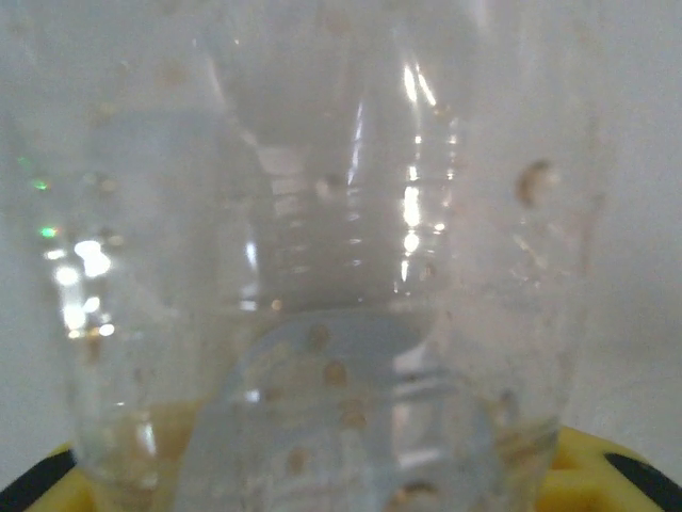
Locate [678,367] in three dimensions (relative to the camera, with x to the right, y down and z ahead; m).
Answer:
(0.099, 0.032, 0.121)

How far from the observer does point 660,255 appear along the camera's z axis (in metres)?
0.111

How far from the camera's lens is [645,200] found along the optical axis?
0.364 ft

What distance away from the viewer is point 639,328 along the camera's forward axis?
116 mm

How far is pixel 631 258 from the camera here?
0.111 metres

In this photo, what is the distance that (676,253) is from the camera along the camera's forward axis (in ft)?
0.366

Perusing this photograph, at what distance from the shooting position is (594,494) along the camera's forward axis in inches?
2.15

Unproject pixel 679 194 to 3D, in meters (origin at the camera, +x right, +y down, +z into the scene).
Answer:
(0.090, -0.016, 0.109)

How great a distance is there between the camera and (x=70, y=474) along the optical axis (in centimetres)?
5.7

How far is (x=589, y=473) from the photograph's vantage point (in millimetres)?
58

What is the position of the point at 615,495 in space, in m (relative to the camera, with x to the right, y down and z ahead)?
(0.036, 0.031, 0.054)

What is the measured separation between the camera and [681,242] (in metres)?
0.111
